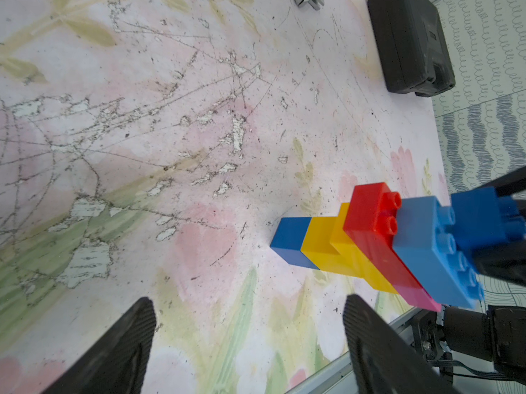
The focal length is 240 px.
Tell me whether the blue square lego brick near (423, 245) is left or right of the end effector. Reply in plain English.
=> right
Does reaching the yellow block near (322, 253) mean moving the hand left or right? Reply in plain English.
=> right
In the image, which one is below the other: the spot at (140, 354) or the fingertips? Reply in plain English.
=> The spot at (140, 354) appears below the fingertips in the image.
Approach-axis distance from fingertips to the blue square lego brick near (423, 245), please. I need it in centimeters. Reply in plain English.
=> 3.1 cm ahead.
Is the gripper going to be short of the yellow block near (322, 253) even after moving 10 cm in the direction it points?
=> no
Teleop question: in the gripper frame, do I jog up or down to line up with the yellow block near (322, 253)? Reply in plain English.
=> Go down.
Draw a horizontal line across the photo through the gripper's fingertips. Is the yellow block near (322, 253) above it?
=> Yes.
